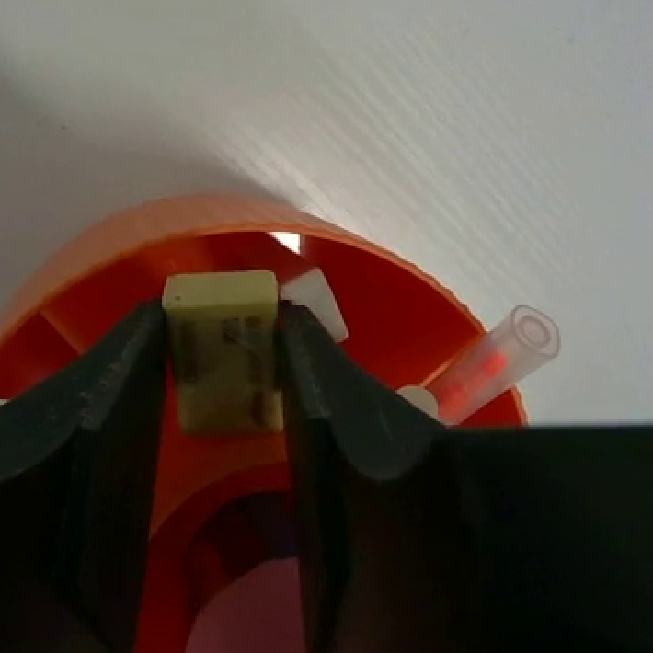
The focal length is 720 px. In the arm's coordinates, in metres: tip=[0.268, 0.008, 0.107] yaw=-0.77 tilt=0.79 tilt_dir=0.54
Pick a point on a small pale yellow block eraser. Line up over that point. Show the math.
Small pale yellow block eraser: at (221, 346)
Spot straight below the gripper: (220, 318)
Offset right in the image ≈ -0.002 m
Offset up in the image ≈ -0.002 m
Image right, in the arm's axes = (cos(yaw), sin(yaw)) = (cos(-0.77), sin(-0.77)) = (0.718, -0.696)
Image up, in the arm's axes = (-sin(yaw), cos(yaw)) = (0.696, 0.718)
Move = offset right * image right + offset up * image up = -0.002 * (0.718, -0.696) + (-0.002) * (0.696, 0.718) = (-0.003, 0.000) m
Goal = tip + move = (0.268, 0.008) + (-0.003, 0.000) = (0.265, 0.008) m
Distance to move = sqrt((-0.003)^2 + 0.000^2) = 0.003 m
Already lined up (within 0.02 m)? 0.003 < 0.02, so yes
